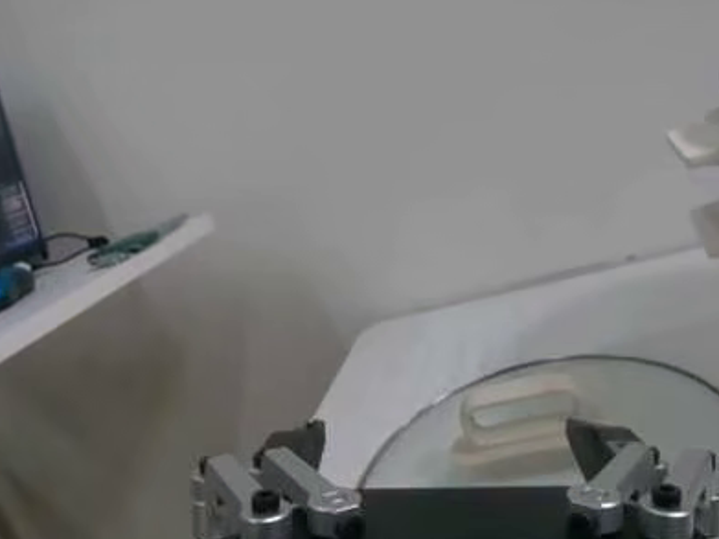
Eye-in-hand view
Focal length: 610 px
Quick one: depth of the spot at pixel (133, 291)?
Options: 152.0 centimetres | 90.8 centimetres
90.8 centimetres
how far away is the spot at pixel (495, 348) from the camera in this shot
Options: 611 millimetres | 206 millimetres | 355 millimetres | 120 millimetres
611 millimetres
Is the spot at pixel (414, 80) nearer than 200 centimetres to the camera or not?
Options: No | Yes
Yes
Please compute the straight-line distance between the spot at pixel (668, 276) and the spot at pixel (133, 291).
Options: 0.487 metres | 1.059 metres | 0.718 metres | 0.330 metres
0.718 metres
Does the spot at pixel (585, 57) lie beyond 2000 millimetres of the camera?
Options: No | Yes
No
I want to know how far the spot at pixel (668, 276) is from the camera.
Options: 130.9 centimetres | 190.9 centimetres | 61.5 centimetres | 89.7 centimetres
61.5 centimetres
